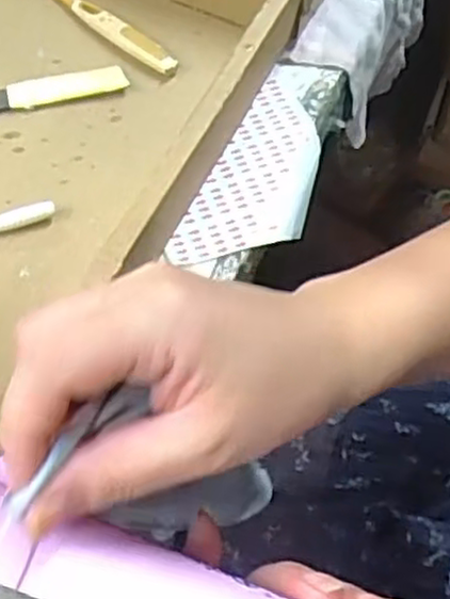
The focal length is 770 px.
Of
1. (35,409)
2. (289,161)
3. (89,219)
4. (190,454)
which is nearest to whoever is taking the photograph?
(35,409)

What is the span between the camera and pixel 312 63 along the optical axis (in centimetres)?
46.8

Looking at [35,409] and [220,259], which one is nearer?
[35,409]

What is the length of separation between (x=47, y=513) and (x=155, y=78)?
0.941 feet

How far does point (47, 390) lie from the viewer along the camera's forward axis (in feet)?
0.698

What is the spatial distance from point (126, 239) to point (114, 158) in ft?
0.317

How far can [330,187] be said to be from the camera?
3.030 feet

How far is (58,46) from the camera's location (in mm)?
440

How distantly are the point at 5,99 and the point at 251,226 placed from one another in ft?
0.507

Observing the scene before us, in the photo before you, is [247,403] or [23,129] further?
[23,129]

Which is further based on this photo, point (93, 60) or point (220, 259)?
point (93, 60)

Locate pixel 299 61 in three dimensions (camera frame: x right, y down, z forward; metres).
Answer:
(0.046, -0.146, 0.468)

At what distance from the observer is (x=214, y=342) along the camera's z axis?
229mm

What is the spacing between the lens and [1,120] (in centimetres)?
41.0

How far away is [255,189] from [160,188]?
0.091m

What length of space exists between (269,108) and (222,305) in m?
0.238

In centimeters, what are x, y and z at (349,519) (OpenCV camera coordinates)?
(6.8, 12.1, 44.9)

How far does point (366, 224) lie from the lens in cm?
96.9

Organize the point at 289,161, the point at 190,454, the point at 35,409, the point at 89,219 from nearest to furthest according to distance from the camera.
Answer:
the point at 35,409 < the point at 190,454 < the point at 89,219 < the point at 289,161

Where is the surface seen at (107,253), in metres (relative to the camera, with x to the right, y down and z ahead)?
(-0.050, -0.020, 0.323)

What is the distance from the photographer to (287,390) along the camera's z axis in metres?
0.245

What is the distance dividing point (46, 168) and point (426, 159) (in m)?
0.554

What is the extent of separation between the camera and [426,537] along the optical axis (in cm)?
34.6
